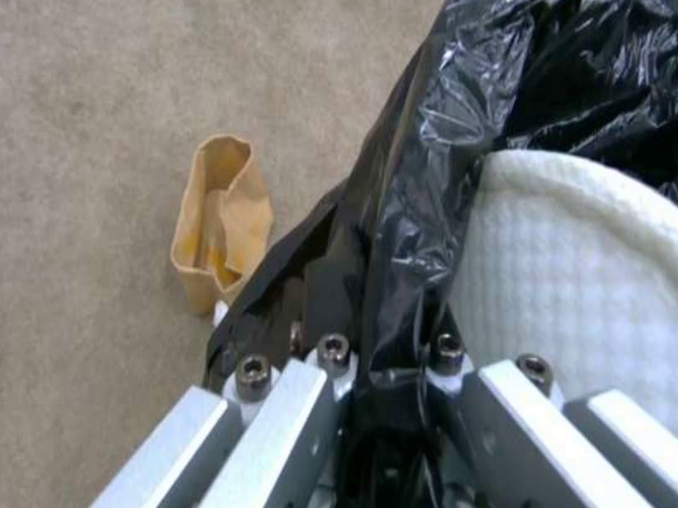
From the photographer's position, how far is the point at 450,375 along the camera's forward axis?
99 millimetres

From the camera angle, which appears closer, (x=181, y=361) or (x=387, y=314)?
(x=387, y=314)

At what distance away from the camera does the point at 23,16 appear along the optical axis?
549 mm

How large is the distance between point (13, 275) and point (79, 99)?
0.669 ft

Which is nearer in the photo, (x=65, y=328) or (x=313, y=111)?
(x=65, y=328)

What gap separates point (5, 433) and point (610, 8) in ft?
1.67

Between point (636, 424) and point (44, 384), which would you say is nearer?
point (636, 424)

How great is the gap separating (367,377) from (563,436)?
1.62 inches

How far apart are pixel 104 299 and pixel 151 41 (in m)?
0.33

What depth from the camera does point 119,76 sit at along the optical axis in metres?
0.56

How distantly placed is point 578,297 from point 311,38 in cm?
69.4

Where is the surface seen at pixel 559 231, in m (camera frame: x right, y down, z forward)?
(0.066, -0.005, 0.121)

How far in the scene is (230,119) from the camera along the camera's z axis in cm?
59.8

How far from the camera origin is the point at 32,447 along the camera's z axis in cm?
37.3

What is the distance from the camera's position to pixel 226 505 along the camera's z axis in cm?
6.1

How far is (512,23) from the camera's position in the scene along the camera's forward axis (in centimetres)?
12.6

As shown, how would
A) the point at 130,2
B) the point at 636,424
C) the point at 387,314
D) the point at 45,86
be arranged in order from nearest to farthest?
the point at 636,424 → the point at 387,314 → the point at 45,86 → the point at 130,2

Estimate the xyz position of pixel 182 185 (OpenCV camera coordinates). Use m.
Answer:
(-0.209, -0.069, 0.531)

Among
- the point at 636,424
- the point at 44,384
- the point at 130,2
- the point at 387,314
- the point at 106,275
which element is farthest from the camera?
the point at 130,2

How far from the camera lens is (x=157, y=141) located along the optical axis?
544 millimetres

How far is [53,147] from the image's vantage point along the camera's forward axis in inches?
19.29

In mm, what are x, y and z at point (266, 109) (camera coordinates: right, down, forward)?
(-114, -172, 629)

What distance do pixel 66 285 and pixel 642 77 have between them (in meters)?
0.51
